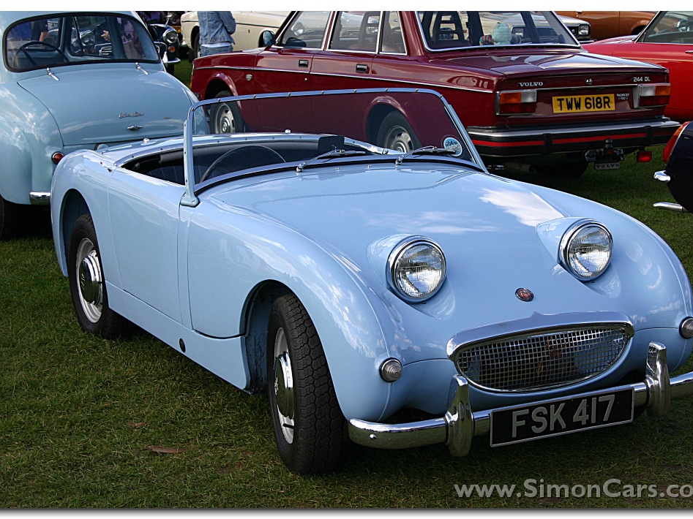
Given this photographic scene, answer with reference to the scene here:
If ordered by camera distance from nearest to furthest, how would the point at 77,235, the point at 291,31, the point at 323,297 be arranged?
the point at 323,297 → the point at 77,235 → the point at 291,31

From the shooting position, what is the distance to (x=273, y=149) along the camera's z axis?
403cm

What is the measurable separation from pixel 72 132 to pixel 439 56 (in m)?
3.21

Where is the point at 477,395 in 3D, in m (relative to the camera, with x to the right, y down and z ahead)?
(0.44, 0.46, 2.79)

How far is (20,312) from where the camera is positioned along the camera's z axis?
501cm

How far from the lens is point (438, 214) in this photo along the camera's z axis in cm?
332

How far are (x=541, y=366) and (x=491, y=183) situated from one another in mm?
1188

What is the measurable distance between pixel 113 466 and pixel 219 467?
41 cm

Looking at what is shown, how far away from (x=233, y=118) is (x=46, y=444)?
1746 mm

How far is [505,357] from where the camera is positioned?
9.23ft

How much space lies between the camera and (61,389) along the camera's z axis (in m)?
3.95

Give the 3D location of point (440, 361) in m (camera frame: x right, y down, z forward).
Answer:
(0.31, 0.34, 2.74)

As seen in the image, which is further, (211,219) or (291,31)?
(291,31)

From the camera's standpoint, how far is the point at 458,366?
9.08 ft

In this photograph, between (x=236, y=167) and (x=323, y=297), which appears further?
(x=236, y=167)

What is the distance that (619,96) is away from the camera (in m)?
7.22

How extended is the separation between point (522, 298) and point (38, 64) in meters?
5.56

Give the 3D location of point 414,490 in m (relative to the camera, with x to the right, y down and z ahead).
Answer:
(0.24, 0.83, 2.98)

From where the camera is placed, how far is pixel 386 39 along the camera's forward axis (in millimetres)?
7764

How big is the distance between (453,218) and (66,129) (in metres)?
4.09

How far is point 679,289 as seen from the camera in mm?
3138

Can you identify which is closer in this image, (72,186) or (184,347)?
(184,347)

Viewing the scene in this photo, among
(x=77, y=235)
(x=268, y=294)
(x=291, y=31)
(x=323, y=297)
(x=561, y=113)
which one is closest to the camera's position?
(x=323, y=297)
